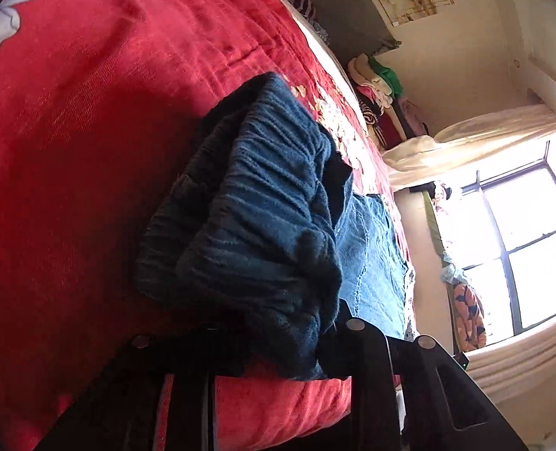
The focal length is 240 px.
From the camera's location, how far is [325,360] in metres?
0.078

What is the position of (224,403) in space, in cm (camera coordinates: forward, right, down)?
(8.9, -2.6, 8.6)

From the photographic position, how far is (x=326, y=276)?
7.9 centimetres

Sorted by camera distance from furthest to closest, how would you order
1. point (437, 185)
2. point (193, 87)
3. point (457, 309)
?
point (437, 185)
point (457, 309)
point (193, 87)

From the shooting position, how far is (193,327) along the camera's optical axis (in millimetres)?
87

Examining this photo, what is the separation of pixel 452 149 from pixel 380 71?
2.909 ft

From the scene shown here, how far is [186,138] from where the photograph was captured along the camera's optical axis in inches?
4.01

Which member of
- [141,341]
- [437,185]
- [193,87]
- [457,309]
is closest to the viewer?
[141,341]

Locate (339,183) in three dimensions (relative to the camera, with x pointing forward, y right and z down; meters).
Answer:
(0.118, 0.031, -0.021)

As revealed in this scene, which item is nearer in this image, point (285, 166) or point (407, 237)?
point (285, 166)

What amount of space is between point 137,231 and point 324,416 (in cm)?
21.8

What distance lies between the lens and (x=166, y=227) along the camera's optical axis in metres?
0.074

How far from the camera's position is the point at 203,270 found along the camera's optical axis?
6.4cm

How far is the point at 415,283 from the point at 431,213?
2.115 ft

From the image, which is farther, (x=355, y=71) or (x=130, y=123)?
(x=355, y=71)

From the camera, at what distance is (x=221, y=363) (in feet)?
0.217

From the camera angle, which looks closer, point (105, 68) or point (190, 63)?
point (105, 68)

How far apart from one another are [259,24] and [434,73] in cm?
239.5

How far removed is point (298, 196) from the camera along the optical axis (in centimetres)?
8.2

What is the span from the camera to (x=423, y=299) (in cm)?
147.4

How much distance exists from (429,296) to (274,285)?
1.861m

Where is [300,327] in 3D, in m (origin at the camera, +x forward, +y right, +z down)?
(0.074, 0.008, 0.034)

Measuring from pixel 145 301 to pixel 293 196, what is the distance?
6.5cm
